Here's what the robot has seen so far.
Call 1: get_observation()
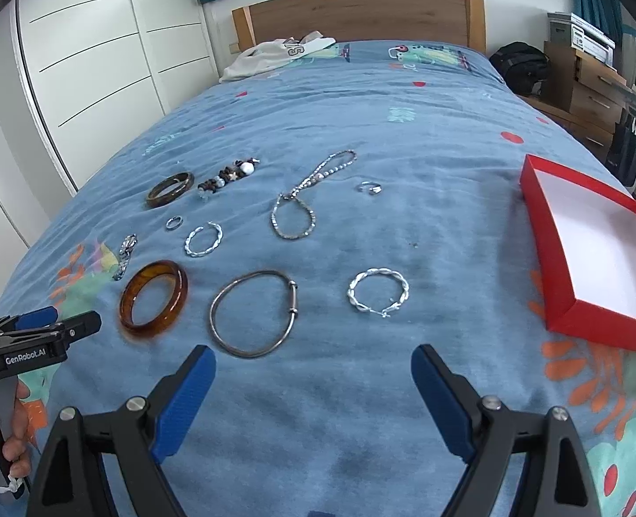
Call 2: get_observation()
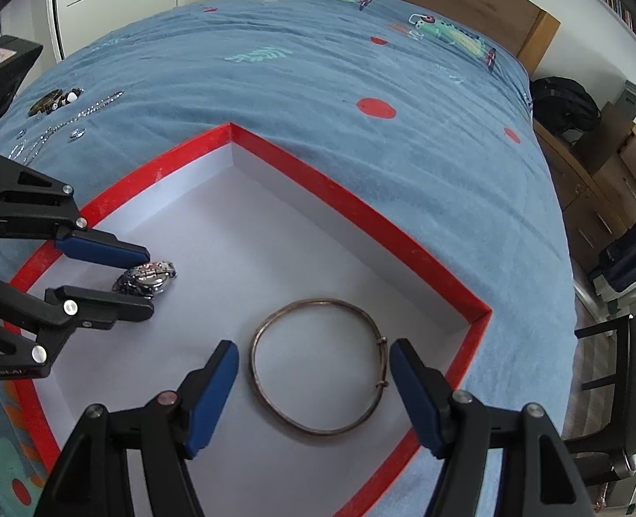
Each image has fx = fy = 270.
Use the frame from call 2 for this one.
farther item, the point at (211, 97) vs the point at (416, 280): The point at (211, 97).
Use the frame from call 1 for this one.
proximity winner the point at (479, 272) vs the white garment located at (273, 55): The point at (479, 272).
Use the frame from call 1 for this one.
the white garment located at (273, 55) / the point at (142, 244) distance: 128.5 cm.
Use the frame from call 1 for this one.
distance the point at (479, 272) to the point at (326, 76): 83.6 cm.
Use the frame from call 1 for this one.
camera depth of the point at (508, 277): 15.9 cm.
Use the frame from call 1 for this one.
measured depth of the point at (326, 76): 73.9 cm.
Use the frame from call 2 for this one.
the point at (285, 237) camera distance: 15.9 cm.
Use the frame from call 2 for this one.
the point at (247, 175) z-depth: 17.8 cm.
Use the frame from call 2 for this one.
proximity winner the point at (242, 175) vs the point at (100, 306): The point at (100, 306).
